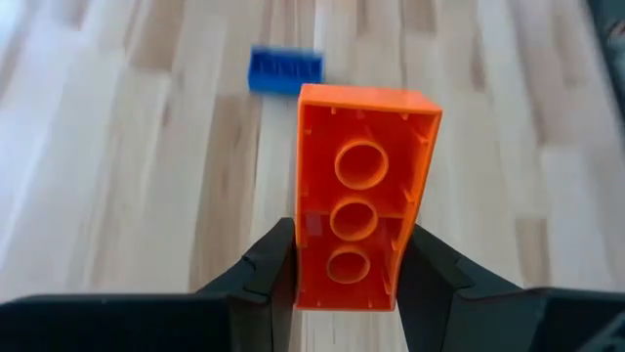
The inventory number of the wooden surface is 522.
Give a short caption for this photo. Orange toy block above a wooden table
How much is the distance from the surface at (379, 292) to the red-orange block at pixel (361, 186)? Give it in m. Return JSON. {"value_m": 0.039}
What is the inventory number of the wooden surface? The wooden surface's inventory number is 522.
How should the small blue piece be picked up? Close the fingers gently on two opposite sides of it, then lift it straight up.
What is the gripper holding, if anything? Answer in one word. Block
